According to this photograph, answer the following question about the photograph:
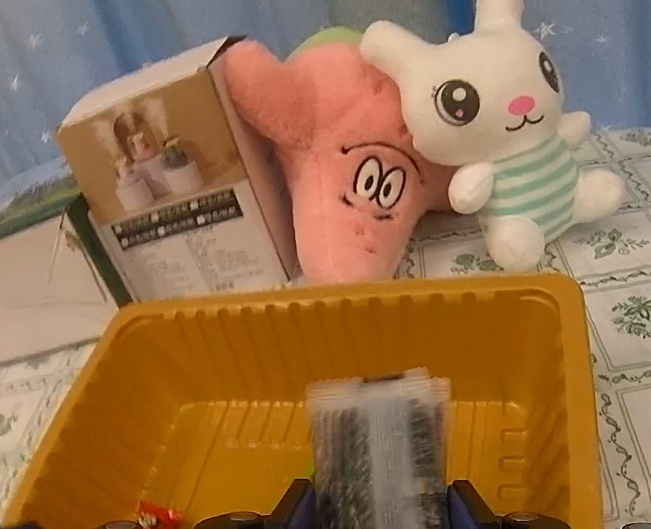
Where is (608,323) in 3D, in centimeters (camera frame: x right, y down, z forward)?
(16.5, 3.0, 29.2)

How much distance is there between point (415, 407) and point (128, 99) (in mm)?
305

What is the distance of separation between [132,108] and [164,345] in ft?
0.541

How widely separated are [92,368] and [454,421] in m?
0.204

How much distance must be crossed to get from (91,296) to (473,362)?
1.010 ft

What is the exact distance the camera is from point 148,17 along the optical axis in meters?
0.660

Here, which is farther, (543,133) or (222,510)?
(543,133)

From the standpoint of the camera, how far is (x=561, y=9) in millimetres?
448

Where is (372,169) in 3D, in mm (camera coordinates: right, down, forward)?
(32, -66, 377)

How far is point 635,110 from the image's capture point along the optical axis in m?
0.492

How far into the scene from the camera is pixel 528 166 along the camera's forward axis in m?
0.331

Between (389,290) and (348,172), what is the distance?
13.7 centimetres

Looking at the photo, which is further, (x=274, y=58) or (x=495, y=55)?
(x=274, y=58)

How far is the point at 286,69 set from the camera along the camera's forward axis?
369 millimetres

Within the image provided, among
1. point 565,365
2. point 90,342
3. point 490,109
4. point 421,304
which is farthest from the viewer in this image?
point 90,342

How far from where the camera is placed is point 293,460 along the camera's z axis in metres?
0.279

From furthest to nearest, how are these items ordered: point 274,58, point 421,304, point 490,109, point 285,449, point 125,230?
point 125,230 > point 274,58 > point 490,109 > point 285,449 > point 421,304

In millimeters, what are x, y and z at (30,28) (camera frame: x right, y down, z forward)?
(-421, -352, 654)

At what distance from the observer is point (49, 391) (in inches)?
16.16

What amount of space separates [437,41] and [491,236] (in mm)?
249

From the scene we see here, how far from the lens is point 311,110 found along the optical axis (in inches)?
14.69

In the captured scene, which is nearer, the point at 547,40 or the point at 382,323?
the point at 382,323

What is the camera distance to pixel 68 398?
28.0cm
